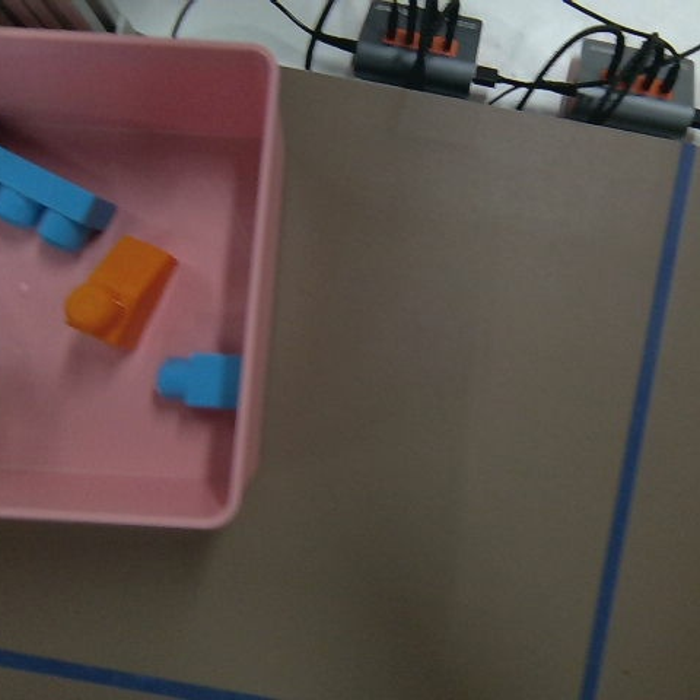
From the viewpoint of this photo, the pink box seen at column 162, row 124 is 42.4 centimeters away.
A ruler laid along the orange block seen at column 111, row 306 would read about 6.5 centimeters.
